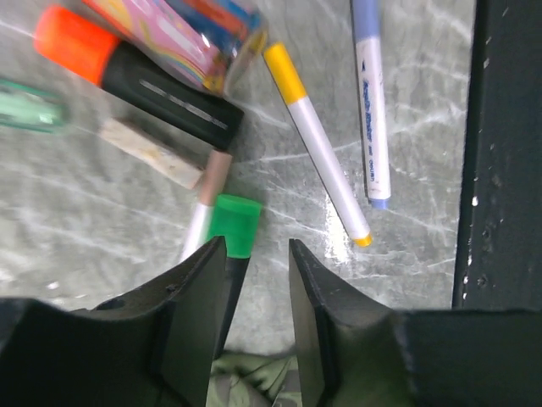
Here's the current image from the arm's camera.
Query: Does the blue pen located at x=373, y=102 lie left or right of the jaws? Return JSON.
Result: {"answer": "right"}
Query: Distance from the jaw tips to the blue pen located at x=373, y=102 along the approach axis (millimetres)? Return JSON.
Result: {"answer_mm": 75}
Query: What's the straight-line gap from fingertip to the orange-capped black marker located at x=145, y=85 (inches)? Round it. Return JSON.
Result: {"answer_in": 4}
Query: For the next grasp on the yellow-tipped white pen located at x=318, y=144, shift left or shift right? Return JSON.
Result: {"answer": "right"}
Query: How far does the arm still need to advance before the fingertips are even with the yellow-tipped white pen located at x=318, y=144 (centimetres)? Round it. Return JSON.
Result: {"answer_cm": 6}
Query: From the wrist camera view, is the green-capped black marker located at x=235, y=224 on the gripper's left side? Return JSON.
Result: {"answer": true}
